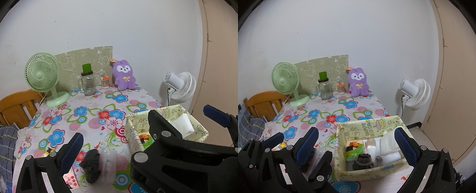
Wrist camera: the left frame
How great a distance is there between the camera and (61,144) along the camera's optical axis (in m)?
0.28

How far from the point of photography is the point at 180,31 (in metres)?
0.66

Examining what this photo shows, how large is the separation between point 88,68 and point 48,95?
40.6 cm

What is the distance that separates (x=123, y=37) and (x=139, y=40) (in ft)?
0.41

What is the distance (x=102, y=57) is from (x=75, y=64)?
191mm

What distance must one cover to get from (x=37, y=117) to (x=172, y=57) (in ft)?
3.73

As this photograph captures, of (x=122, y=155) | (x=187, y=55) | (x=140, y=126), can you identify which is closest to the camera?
(x=122, y=155)

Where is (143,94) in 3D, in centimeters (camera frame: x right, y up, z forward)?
(14.4, 1.2, 57.3)

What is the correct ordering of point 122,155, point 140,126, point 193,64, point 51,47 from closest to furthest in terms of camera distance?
point 122,155
point 140,126
point 51,47
point 193,64

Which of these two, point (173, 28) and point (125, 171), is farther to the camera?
point (173, 28)

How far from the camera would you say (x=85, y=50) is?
0.59m

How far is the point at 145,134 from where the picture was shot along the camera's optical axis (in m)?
0.27

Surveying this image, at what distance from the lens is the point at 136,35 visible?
0.63 meters

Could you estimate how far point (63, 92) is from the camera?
613 millimetres

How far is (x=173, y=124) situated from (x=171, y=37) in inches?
31.94

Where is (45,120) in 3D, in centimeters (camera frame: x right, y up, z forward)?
(-38.0, -10.8, 39.3)

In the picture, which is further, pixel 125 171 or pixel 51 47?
pixel 51 47

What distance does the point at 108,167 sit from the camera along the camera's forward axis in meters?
0.20

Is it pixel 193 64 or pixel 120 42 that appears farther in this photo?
pixel 193 64

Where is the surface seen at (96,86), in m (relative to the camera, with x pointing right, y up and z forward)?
(-0.170, 0.080, 0.723)

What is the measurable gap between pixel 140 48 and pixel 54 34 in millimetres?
639

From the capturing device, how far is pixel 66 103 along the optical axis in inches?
20.66

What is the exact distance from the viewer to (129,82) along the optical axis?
2.025ft
